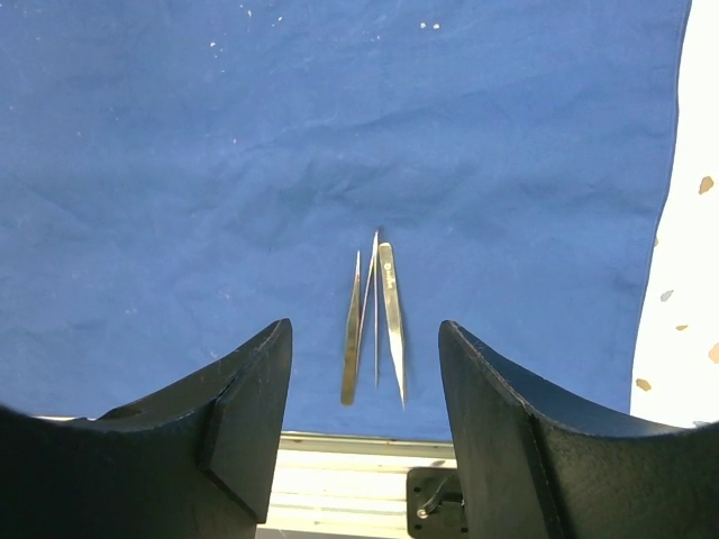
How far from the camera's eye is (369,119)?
0.976 ft

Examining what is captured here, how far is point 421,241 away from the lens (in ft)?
1.05

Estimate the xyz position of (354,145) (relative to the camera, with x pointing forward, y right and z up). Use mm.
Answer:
(303, -10, 90)

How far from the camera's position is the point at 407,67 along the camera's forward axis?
286 millimetres

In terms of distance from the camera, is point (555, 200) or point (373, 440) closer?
point (555, 200)

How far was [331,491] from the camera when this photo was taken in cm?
40.2

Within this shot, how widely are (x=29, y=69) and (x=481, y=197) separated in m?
0.34

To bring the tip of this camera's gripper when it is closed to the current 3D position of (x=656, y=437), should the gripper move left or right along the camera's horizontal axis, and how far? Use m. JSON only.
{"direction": "right", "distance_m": 0.029}

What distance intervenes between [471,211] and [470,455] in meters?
0.23

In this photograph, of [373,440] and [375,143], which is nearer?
[375,143]

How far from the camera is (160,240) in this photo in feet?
1.14

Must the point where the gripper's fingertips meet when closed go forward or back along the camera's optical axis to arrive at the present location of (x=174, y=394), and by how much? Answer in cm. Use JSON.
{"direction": "back", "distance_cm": 6.6}

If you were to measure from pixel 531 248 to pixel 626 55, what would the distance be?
0.13 metres

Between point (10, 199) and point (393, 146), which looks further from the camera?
point (10, 199)

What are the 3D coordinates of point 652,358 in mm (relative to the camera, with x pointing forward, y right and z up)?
(330, 214, -62)

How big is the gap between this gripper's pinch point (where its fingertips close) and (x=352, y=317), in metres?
0.20

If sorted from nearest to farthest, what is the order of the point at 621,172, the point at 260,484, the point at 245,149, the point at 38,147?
1. the point at 260,484
2. the point at 621,172
3. the point at 245,149
4. the point at 38,147

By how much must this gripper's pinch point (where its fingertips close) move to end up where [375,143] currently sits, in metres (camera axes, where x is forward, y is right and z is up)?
(0.151, 0.006, 0.109)

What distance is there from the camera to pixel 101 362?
39.0 centimetres

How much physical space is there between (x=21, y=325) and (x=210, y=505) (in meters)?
0.42

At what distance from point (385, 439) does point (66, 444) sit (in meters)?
0.36

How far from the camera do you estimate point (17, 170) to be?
13.56 inches

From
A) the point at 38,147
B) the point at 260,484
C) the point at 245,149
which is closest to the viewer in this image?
the point at 260,484

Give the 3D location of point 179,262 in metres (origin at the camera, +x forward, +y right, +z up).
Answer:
(0.350, -0.151, 0.011)

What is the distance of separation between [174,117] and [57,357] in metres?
0.25

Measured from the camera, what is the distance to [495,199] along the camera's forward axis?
0.30 m

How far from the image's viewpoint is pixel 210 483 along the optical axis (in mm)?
73
